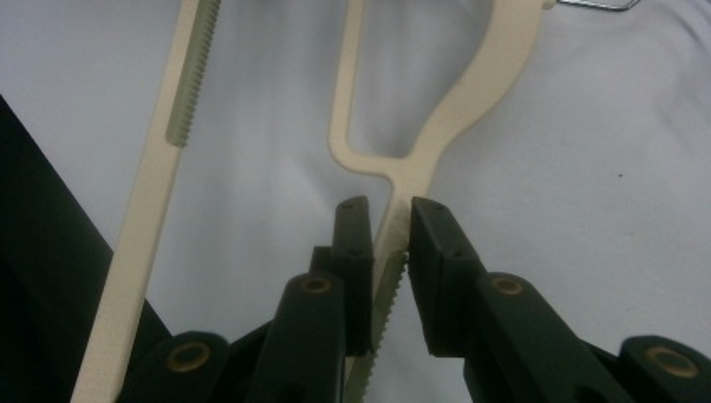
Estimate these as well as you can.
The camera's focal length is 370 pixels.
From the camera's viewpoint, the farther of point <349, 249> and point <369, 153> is point <369, 153>.
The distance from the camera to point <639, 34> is fifteen centimetres.
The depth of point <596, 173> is fifteen centimetres.
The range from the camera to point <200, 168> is fifteen centimetres.
